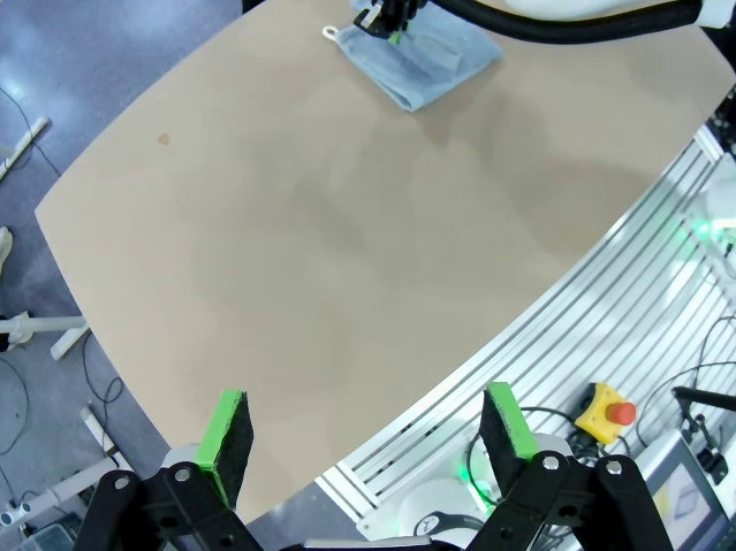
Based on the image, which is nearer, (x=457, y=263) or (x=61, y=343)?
(x=457, y=263)

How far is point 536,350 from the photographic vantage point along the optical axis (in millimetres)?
636

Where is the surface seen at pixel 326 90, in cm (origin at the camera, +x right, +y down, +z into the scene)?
(-5.6, -25.3, 53.0)

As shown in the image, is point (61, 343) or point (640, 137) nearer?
point (640, 137)

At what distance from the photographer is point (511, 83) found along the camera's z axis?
0.526m

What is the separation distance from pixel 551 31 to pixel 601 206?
347 mm

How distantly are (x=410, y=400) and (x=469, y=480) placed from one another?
9.24 inches

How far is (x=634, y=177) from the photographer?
51.2cm

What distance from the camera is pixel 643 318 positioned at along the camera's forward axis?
0.635 meters

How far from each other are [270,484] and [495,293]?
38.2cm

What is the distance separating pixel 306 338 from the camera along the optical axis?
1.654 feet

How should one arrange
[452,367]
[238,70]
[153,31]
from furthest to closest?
[153,31], [238,70], [452,367]

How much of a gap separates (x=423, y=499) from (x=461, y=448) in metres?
0.105

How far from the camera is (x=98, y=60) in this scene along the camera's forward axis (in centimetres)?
149.9

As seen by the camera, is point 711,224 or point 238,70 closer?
point 238,70

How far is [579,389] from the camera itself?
0.628 meters

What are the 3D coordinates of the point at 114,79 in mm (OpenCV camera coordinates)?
(-1132, -883, 1484)

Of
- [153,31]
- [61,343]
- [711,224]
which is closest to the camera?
[711,224]

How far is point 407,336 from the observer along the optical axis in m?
0.502

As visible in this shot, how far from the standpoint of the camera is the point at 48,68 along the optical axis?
151.2 centimetres

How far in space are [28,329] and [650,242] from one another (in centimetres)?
169.6

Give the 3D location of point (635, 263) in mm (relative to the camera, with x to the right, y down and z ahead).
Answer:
(478, -22, 642)

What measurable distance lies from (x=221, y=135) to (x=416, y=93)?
0.888 feet
